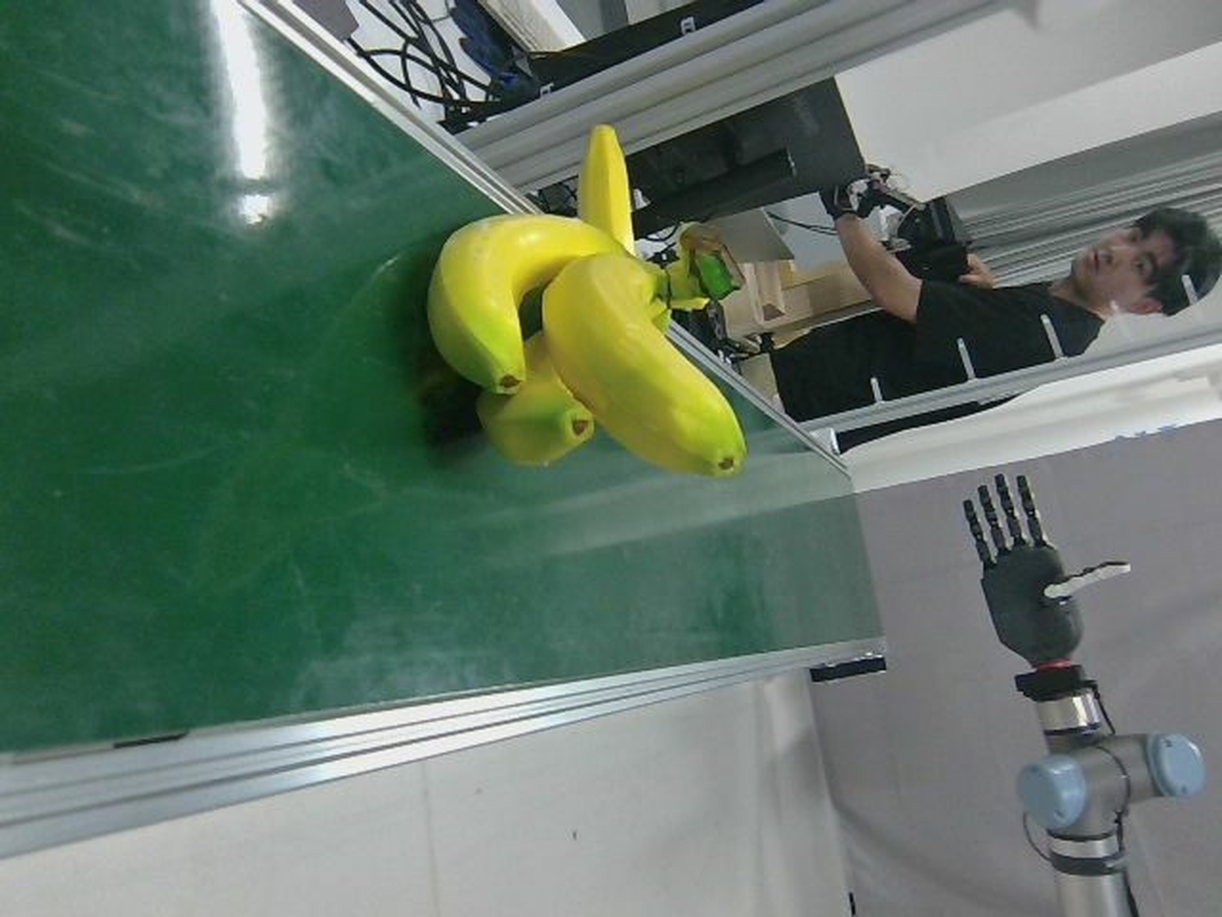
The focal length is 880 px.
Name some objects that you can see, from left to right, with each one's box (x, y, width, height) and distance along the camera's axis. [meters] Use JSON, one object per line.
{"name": "yellow banana bunch", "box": [428, 214, 194, 180], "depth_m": 0.369}
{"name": "yellow banana bunch", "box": [477, 332, 117, 132], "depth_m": 0.390}
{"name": "yellow banana bunch", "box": [544, 252, 201, 224], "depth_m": 0.380}
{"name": "yellow banana bunch", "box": [577, 124, 59, 130], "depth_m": 0.506}

